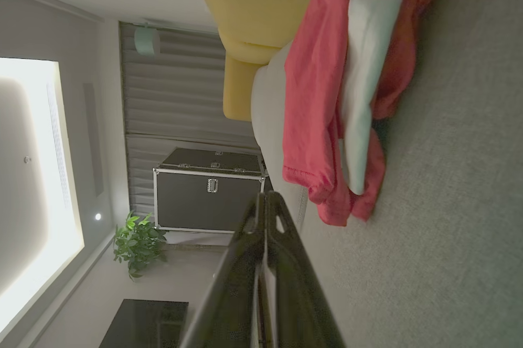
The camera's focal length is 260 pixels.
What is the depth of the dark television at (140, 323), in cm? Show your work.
Actual size ≈ 70.4 cm
Endpoints: (111, 323), (183, 323)
Size in the image = 183 − 111 = 72 px
Distance = focal length × actual size / size in the image = 260 × 70.4 / 72 = 254.2 cm
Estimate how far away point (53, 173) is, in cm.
258.0
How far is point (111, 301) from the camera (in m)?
2.831
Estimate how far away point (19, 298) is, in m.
2.233
